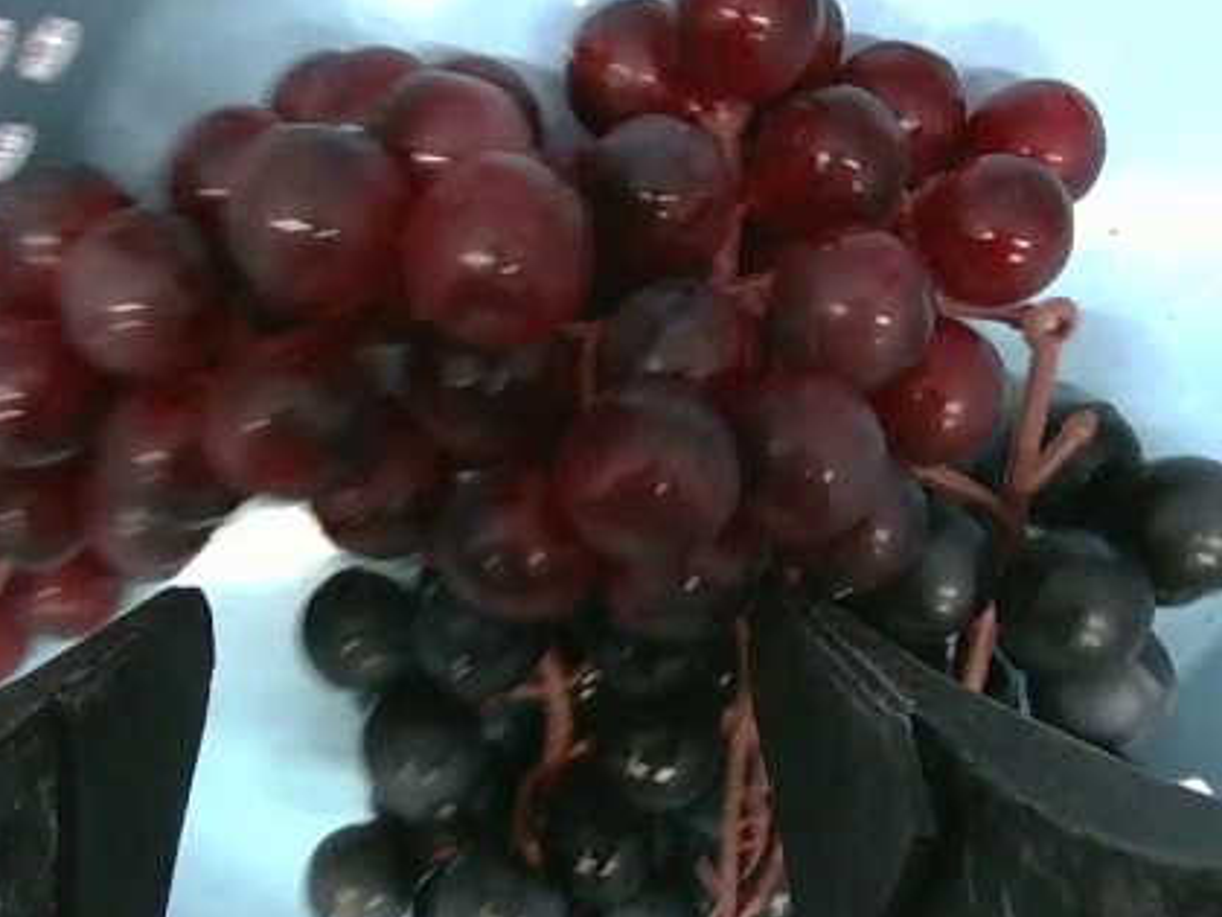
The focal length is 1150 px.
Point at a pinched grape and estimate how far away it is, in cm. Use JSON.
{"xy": [498, 240], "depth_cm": 10.5}
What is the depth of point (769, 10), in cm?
12.5
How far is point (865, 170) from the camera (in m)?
0.13
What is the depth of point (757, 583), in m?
0.13
